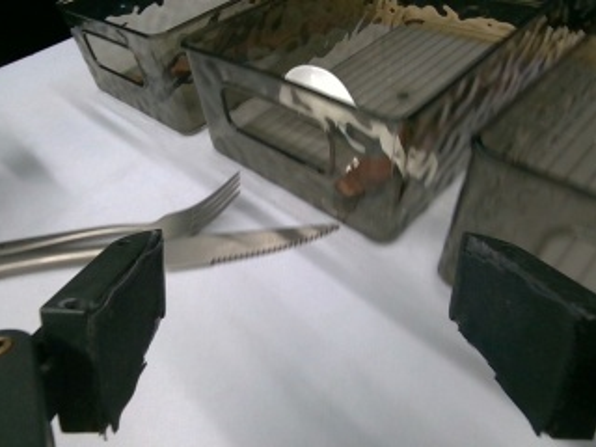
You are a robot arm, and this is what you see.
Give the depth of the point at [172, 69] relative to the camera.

26.7 cm

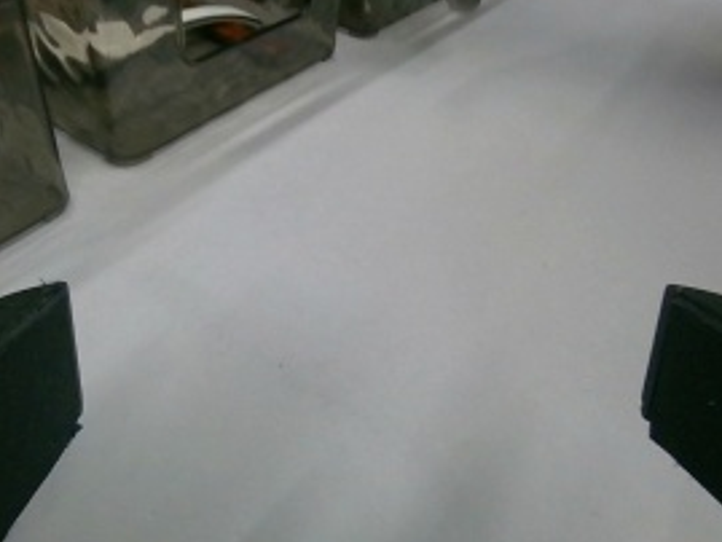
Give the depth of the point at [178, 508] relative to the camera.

13.6 cm

